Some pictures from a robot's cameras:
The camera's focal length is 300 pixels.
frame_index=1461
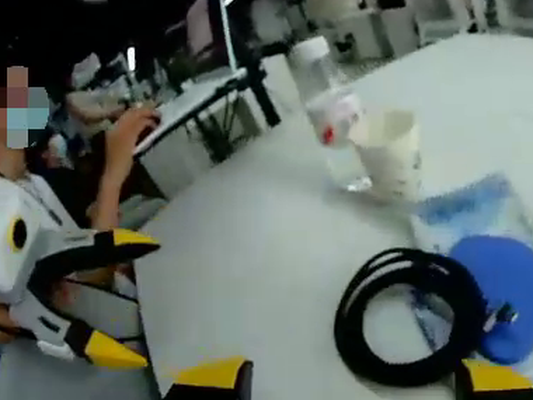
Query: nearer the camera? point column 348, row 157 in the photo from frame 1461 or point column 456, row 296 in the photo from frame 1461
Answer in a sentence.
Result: Of point column 348, row 157 in the photo from frame 1461 and point column 456, row 296 in the photo from frame 1461, the lower depth value goes to point column 456, row 296 in the photo from frame 1461.
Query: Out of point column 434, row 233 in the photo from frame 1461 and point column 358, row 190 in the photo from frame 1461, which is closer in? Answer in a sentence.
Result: Measured from the camera, the closer of point column 434, row 233 in the photo from frame 1461 and point column 358, row 190 in the photo from frame 1461 is point column 434, row 233 in the photo from frame 1461.
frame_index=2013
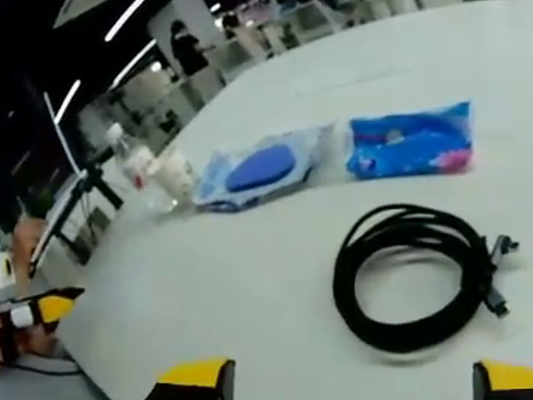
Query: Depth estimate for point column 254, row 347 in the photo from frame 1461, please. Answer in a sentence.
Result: The camera is separated from point column 254, row 347 in the photo from frame 1461 by 23.5 centimetres.
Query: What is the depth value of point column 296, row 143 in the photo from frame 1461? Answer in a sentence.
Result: Looking through the camera, point column 296, row 143 in the photo from frame 1461 is about 51.8 centimetres away.
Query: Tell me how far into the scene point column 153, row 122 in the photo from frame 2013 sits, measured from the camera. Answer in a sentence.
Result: The estimated depth of point column 153, row 122 in the photo from frame 2013 from the camera is 439.3 centimetres.
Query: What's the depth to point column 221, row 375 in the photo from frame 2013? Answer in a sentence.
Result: Looking through the camera, point column 221, row 375 in the photo from frame 2013 is about 9.3 centimetres away.
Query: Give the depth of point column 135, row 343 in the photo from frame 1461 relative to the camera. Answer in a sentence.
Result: Point column 135, row 343 in the photo from frame 1461 sits 32.0 centimetres from the camera.
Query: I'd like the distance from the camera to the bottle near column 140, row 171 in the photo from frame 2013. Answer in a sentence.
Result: The estimated depth of the bottle near column 140, row 171 in the photo from frame 2013 from the camera is 45.8 centimetres.
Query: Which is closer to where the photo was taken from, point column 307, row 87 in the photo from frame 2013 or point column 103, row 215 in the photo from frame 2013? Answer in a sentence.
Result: From the camera's viewpoint, the closer of point column 307, row 87 in the photo from frame 2013 and point column 103, row 215 in the photo from frame 2013 is point column 307, row 87 in the photo from frame 2013.
